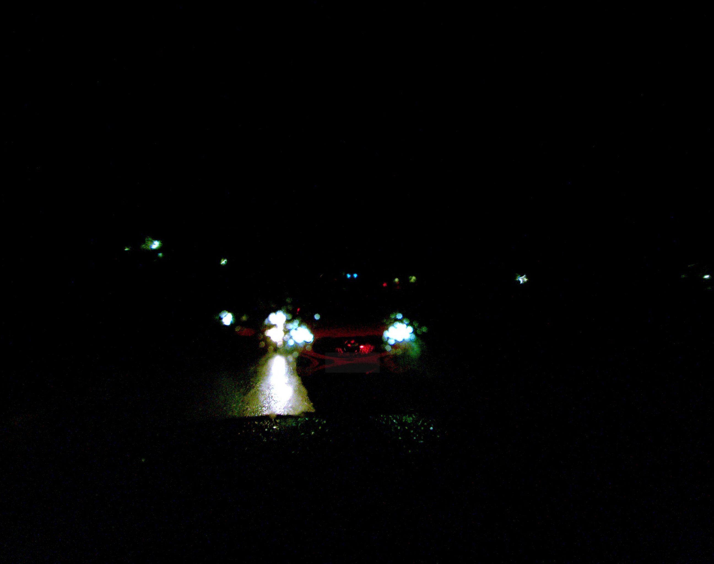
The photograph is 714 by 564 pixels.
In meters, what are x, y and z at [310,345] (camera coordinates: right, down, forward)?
(-0.64, 0.81, 3.34)

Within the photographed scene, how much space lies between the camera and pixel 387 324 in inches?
155

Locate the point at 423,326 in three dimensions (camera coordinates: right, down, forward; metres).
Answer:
(2.31, 1.50, 8.95)

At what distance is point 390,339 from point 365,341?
373 mm

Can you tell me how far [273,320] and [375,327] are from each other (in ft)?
10.3

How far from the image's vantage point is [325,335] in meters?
3.52

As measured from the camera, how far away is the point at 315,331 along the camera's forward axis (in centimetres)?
369

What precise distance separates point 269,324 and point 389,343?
3.55 meters

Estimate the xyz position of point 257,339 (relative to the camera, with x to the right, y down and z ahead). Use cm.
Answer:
(-228, 123, 569)

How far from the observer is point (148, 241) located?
194ft

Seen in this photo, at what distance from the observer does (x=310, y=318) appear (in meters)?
4.36

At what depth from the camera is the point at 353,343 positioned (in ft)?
10.8

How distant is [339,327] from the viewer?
12.2 feet

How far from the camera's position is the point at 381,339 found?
3404 mm

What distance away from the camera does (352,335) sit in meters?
3.47
